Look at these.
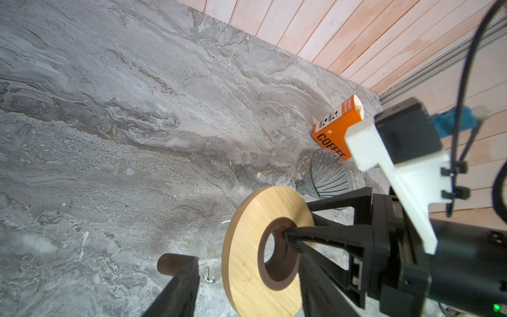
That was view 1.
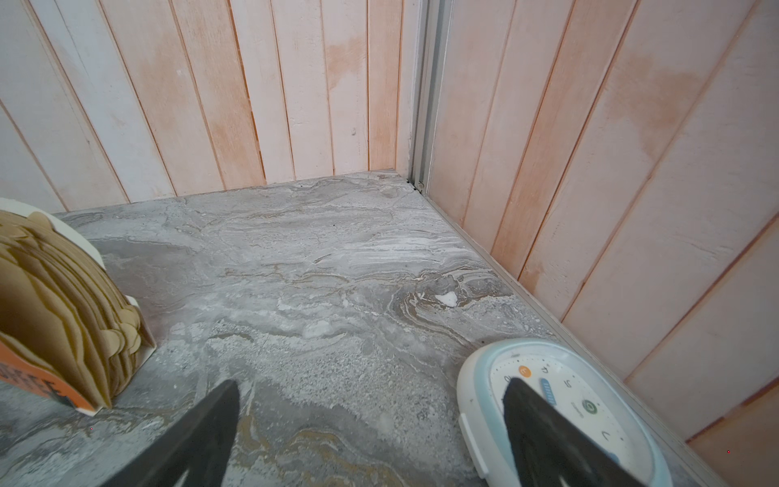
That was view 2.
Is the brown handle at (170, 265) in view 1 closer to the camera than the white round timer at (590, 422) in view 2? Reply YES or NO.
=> NO.
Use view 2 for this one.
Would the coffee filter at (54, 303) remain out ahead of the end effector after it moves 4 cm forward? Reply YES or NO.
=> YES.
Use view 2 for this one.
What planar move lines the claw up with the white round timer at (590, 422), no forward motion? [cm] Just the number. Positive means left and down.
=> -12.6, +6.8
